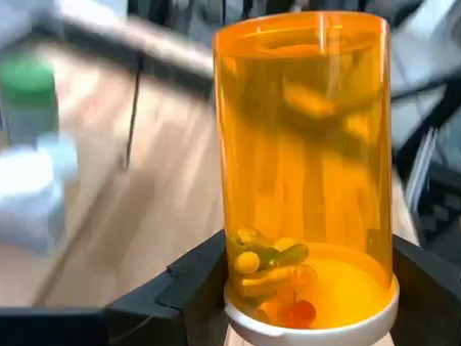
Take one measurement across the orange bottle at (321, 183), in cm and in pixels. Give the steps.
Actual span ~ 4.0 cm
Edge pixels: (223, 188), (389, 181)
Apparent span = sqrt((389 - 223)**2 + (188 - 181)**2) = 166 px
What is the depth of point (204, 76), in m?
0.65
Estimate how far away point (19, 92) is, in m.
0.30
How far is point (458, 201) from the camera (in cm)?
77.2
